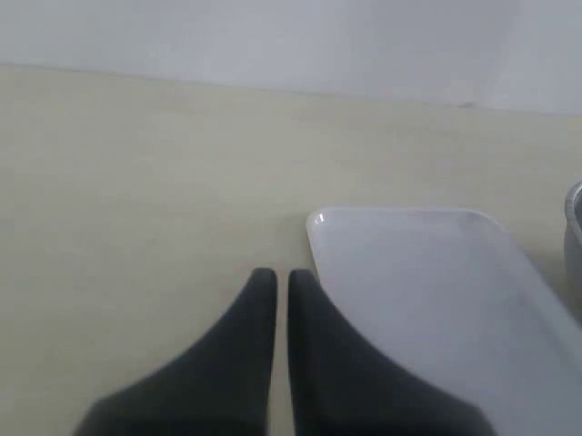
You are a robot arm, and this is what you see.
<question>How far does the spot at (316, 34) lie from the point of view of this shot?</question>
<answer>24.1 inches</answer>
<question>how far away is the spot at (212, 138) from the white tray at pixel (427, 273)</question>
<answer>11.4 inches</answer>
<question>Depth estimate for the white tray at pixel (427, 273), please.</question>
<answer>15.0 inches</answer>
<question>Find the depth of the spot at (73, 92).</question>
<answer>23.0 inches</answer>
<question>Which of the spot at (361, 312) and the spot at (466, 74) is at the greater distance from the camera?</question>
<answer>the spot at (466, 74)</answer>
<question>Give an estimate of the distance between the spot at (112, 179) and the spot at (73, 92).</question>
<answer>8.5 inches</answer>
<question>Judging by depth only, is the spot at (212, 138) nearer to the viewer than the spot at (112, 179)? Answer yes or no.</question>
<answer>no</answer>
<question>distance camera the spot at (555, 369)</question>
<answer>12.4 inches</answer>
